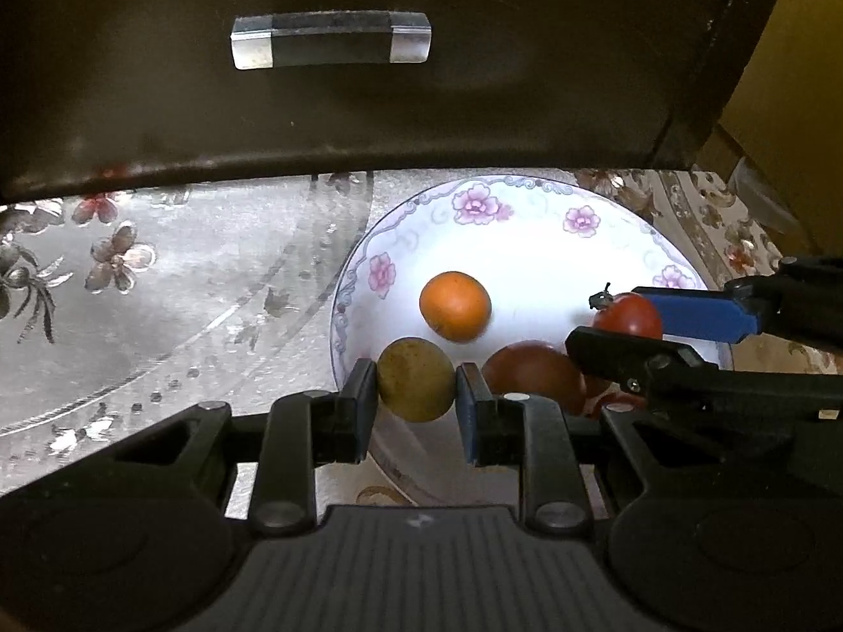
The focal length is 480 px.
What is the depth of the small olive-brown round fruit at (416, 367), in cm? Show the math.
Physical size ≈ 2.6 cm
Endpoints: (416, 337), (416, 421)
Size in pixels = 421 − 337 = 84 px
Distance from the camera = focal length × physical size ÷ size in pixels = 480 × 2.6 ÷ 84 = 14.9 cm
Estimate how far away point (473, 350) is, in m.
0.209
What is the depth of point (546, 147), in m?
0.289
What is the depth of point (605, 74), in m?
0.249
